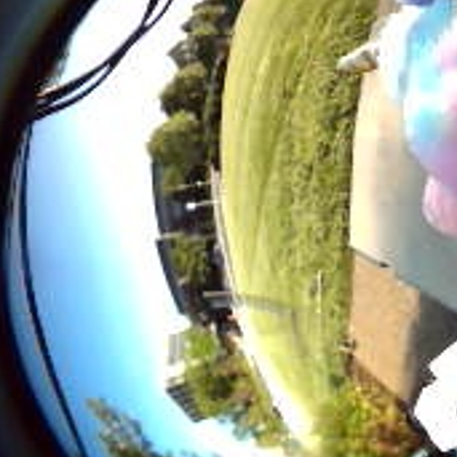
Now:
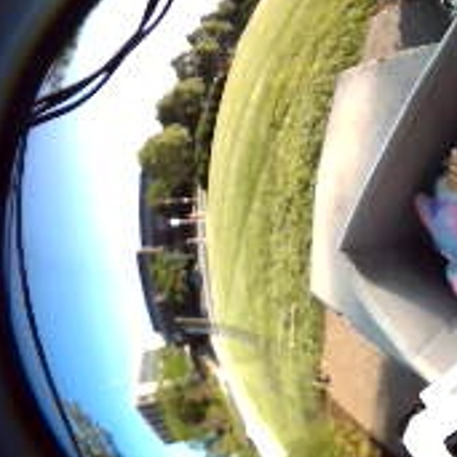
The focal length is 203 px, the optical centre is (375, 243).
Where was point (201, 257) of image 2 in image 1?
[220, 237]
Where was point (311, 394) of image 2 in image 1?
[338, 359]
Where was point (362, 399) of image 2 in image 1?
[388, 362]
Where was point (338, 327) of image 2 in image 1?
[366, 289]
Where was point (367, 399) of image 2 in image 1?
[394, 362]
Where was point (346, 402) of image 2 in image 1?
[372, 365]
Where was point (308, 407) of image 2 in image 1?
[335, 373]
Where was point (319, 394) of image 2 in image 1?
[346, 359]
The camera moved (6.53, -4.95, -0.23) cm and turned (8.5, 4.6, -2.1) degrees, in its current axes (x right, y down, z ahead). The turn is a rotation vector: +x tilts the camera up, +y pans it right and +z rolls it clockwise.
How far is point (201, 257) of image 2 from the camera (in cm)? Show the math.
Match in image 1: (220, 237)
Lens distortion: too large to triangulate
Estimated depth: about 454.1 cm
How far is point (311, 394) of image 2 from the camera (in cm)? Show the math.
Match in image 1: (338, 359)
Lens distortion: too large to triangulate
Estimated depth: about 190.3 cm
